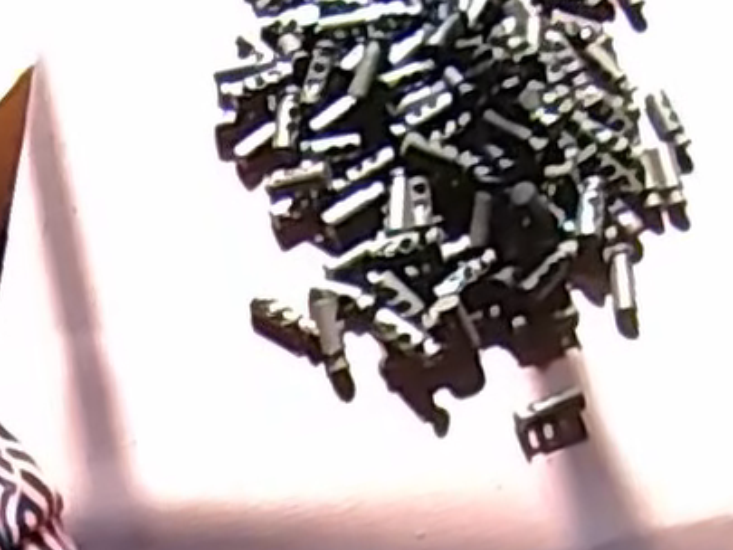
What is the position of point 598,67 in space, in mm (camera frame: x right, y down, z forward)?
(88, -79, 496)

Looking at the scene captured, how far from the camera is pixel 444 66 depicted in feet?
1.522

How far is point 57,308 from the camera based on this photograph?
1.423 feet

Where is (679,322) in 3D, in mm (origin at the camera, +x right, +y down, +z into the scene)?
(109, 17, 463)

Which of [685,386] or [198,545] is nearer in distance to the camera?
[198,545]

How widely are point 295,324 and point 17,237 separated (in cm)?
10.2

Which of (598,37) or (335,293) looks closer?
(335,293)

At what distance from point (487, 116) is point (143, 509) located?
18.0 cm

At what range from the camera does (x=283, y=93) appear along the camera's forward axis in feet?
1.515

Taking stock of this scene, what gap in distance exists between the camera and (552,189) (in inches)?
17.99

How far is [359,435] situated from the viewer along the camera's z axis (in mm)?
432

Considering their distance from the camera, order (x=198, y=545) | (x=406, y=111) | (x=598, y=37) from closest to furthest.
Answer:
(x=198, y=545) → (x=406, y=111) → (x=598, y=37)

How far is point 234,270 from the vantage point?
45.1cm

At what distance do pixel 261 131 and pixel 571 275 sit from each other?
0.121 m

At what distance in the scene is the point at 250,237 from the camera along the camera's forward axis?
0.456 m

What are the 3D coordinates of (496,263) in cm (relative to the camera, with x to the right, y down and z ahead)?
(4.4, -0.4, 44.6)

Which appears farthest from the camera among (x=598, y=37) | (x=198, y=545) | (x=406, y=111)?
(x=598, y=37)

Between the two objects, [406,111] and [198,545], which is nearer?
[198,545]

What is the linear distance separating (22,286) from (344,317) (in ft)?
0.364

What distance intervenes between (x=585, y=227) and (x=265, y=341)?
0.121 m

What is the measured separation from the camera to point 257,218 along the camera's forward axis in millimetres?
458

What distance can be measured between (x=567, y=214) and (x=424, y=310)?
0.213 feet

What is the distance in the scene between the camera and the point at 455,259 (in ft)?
1.456
